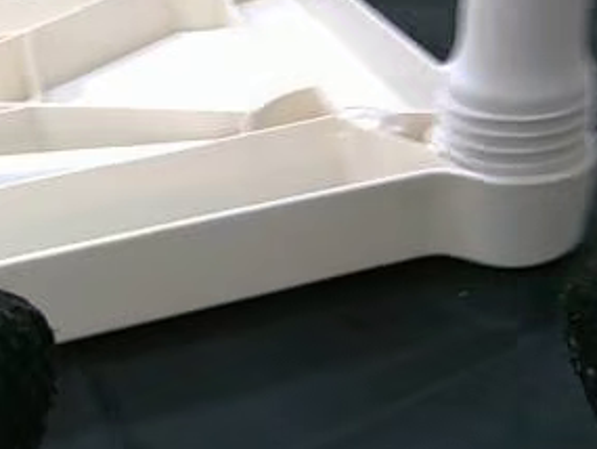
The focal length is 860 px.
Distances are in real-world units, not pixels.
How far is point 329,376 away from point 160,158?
9.2 centimetres

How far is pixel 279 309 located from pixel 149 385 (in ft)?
0.166

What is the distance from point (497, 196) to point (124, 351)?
13.1cm

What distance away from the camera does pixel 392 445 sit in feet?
0.778

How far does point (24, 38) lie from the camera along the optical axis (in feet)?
1.368

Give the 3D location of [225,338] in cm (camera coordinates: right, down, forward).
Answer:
(-2.4, 3.7, 27.4)

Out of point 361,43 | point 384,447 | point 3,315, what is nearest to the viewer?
point 3,315

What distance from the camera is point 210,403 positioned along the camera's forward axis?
0.253 meters

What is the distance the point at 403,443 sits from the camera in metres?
0.238

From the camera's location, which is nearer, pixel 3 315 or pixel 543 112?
pixel 3 315

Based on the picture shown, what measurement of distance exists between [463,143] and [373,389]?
0.275ft

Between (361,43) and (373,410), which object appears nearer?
(373,410)

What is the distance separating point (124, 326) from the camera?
271 mm

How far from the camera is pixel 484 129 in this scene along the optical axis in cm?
27.0

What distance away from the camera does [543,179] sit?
274 mm

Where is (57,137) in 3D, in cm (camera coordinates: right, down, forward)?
(-9.6, -3.4, 33.3)

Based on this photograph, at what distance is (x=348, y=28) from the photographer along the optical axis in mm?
432

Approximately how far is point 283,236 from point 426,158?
2.23 inches

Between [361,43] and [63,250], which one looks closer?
[63,250]

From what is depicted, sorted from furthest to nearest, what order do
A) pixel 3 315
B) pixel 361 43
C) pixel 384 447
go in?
pixel 361 43 > pixel 384 447 > pixel 3 315

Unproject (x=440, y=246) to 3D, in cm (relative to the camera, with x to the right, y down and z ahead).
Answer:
(4.8, 0.8, 29.4)

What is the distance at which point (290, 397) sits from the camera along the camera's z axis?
254 mm

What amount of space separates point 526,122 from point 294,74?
179 millimetres
